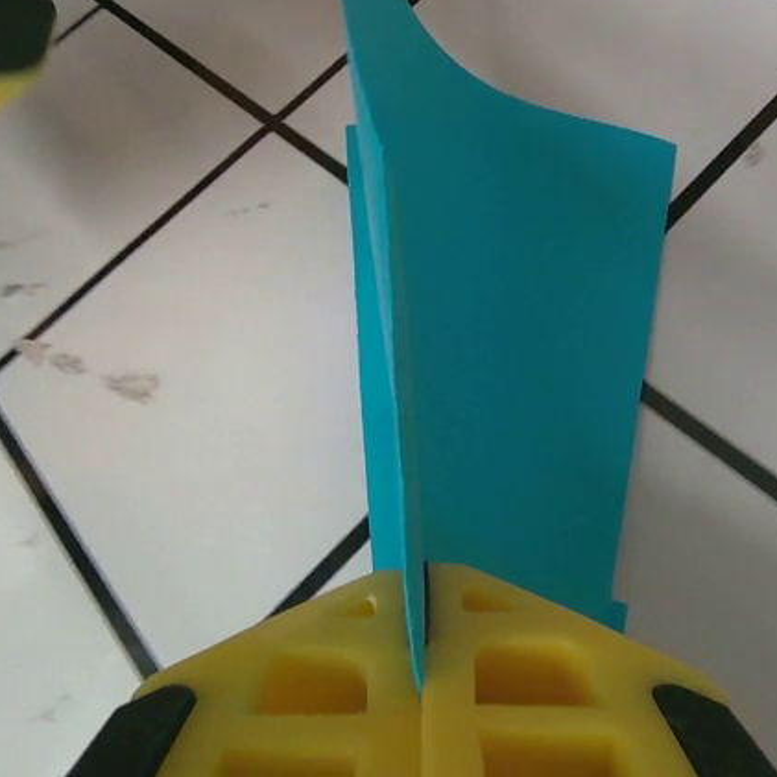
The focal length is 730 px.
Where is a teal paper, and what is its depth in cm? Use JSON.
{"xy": [510, 215], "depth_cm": 15.3}
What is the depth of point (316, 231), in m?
0.172
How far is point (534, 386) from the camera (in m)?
0.137
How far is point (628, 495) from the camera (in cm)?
12.6
